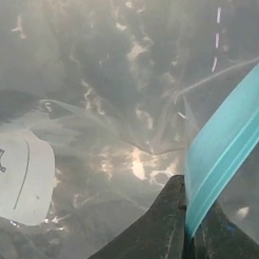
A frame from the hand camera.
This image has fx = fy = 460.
camera depth of the zip-top bag at x=73, y=27 (inches):
12.9
point x=36, y=243 camera range (inches):
13.5
Euclidean distance the zip-top bag at x=73, y=27 to point x=186, y=10 (inches):
3.4
point x=40, y=183 ↔ point x=88, y=223 distance (inches):
1.9
depth of point x=40, y=183 (inches):
13.2
